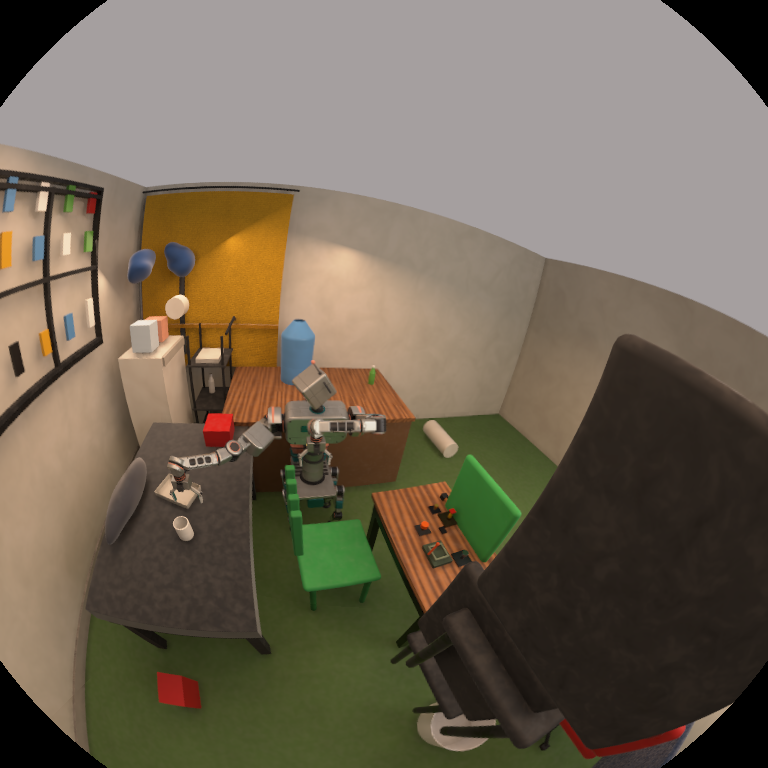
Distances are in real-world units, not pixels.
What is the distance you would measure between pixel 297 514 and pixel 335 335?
2.457m

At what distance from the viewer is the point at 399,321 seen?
136.04 inches

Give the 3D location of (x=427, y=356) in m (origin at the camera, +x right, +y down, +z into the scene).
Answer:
(0.590, -0.373, 3.825)

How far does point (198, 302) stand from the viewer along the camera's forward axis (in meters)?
2.423

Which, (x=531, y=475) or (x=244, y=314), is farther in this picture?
(x=531, y=475)

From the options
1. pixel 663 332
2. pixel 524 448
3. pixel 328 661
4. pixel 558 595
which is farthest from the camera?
pixel 524 448

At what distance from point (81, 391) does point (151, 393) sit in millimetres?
654

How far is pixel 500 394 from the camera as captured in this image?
4.690 meters

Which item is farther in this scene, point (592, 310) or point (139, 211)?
point (592, 310)

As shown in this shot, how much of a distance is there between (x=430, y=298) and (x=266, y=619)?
12.048 ft

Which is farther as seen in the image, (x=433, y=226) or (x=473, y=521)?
(x=433, y=226)

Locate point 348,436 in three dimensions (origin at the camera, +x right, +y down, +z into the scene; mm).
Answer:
(-310, 458, 2449)

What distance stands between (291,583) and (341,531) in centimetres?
64.2

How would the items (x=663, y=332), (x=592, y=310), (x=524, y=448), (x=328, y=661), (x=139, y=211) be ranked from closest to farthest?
(x=328, y=661) → (x=139, y=211) → (x=663, y=332) → (x=592, y=310) → (x=524, y=448)

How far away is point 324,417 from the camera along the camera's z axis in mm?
1698

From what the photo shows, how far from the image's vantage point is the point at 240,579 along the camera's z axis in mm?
991

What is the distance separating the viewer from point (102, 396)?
1.631 metres

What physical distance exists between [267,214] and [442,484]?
2863mm

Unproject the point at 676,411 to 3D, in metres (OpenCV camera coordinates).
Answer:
(0.268, 0.025, 0.161)

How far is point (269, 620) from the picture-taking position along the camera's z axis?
1.361 metres

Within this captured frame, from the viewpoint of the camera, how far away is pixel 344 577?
4.603 ft

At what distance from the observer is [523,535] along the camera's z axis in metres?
0.332
